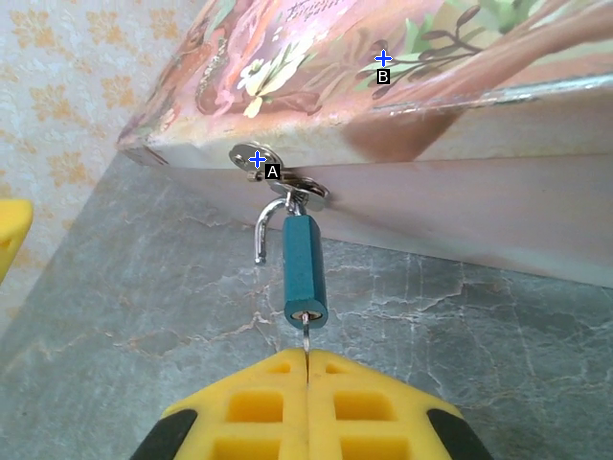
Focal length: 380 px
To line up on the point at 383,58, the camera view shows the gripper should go up.
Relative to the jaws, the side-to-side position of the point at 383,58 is 0.016 metres right.
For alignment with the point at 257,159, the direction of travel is left.
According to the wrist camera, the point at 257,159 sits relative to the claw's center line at 0.041 metres up.
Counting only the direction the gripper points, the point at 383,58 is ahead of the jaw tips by 0.022 metres.
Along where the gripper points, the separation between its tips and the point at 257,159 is 0.044 metres.
